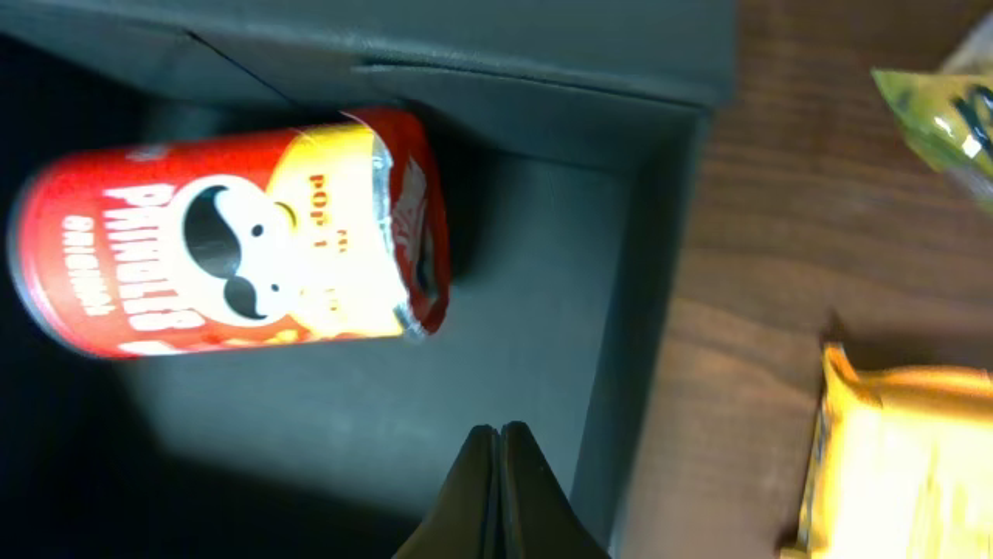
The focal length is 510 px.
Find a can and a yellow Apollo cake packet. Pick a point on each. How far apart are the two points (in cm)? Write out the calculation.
Can: pixel (253, 239), depth ~ 12.4 cm
Yellow Apollo cake packet: pixel (897, 494), depth ~ 15.7 cm
Difference in the image plane ~ 20.2 cm
Depth difference = 15.7 - 12.4 = 3.3 cm
Total distance = sqrt(difference in the image plane**2 + depth difference**2) = sqrt(20.2**2 + 3.3**2) = 20.5 cm
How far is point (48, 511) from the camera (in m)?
0.187
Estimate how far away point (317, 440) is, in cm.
19.6
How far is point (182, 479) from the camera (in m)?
0.203
